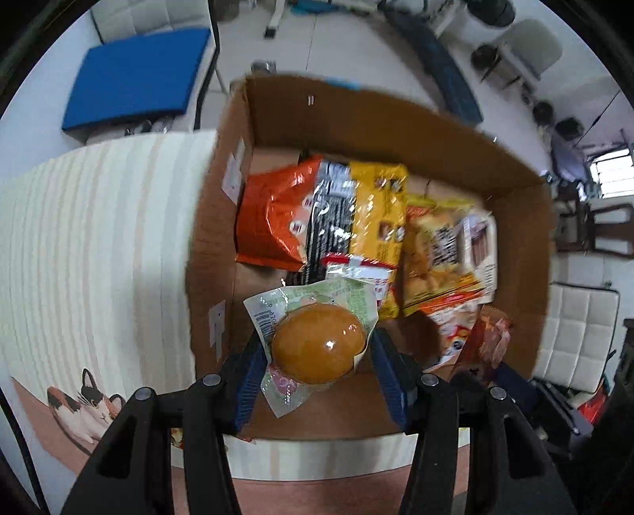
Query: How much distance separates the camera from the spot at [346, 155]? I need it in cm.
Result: 23.2
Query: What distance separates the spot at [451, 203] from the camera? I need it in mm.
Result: 215
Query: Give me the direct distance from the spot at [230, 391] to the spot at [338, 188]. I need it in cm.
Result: 17.4
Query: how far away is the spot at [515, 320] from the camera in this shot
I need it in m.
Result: 0.219
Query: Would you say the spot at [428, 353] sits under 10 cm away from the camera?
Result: nope
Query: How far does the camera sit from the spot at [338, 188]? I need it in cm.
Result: 19.8
